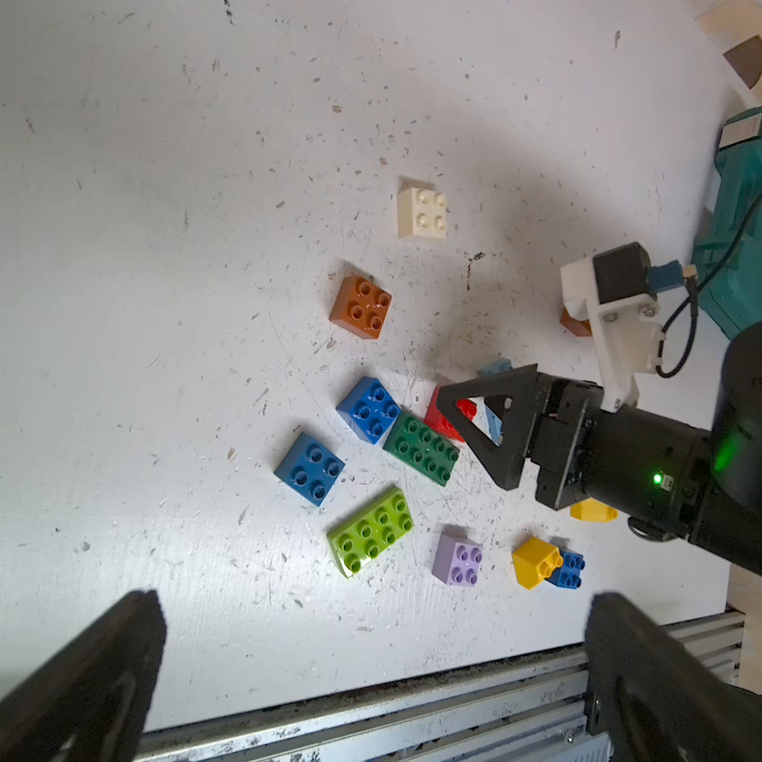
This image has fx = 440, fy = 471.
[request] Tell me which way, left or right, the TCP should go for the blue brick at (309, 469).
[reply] Left for the blue brick at (309, 469).
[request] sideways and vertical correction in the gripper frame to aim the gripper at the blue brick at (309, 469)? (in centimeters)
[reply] Move the gripper 4.3 cm left and 9.7 cm down.
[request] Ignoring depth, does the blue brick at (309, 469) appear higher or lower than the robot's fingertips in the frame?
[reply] In the frame, the blue brick at (309, 469) appears higher than the robot's fingertips.
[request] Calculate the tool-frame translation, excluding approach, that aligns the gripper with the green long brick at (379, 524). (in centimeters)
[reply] Go 0.3 cm right and 15.1 cm down.
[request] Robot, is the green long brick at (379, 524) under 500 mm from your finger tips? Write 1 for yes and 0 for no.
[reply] 1
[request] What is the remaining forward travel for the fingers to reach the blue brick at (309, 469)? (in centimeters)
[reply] About 16.5 cm along the axis.
